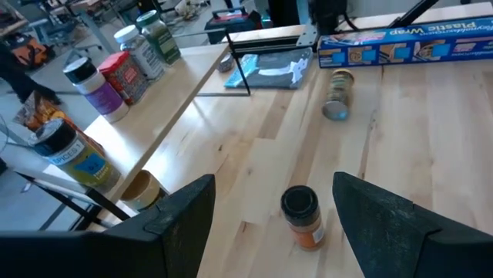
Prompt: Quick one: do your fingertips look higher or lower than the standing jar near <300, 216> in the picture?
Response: In the picture, the fingertips appear higher than the standing jar near <300, 216>.

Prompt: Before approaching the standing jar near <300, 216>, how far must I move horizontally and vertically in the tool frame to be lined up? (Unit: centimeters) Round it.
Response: Move the gripper 5 centimeters right and 12 centimeters down.

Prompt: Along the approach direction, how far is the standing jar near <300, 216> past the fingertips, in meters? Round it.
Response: 0.14 meters ahead.

